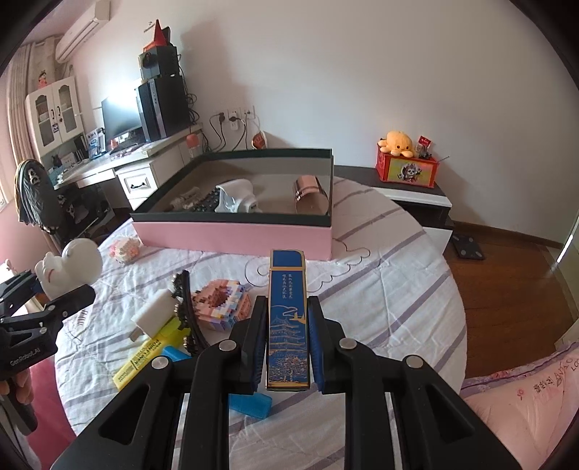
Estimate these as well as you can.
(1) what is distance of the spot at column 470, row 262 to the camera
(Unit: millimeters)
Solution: Around 1089 mm.
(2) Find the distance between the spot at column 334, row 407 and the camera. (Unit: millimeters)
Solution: Around 129 mm.
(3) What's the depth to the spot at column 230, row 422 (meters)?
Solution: Around 0.125 m.
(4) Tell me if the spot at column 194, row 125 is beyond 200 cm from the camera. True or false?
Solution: False.
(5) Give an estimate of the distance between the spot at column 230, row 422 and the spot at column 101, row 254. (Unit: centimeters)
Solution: Around 33.6 cm.
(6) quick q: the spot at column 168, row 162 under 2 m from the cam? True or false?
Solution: True.
